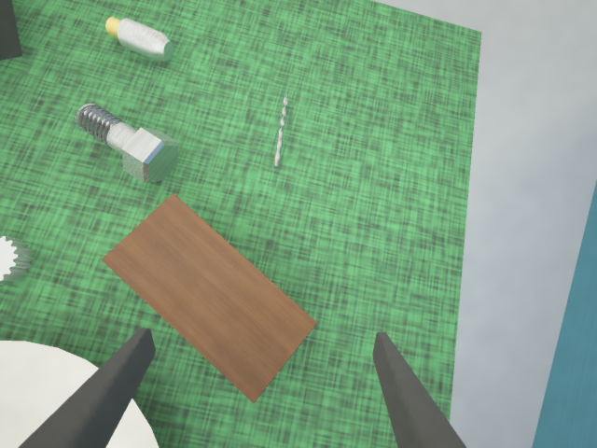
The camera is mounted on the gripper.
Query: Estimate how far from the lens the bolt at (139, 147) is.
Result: 17.9 cm from the camera.
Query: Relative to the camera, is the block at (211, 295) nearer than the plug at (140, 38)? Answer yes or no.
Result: yes
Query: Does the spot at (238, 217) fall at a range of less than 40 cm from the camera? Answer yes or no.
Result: yes
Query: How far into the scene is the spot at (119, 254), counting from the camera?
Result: 15.6 cm from the camera.
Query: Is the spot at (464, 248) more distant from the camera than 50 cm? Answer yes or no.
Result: no
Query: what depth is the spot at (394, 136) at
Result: About 23.7 cm from the camera.
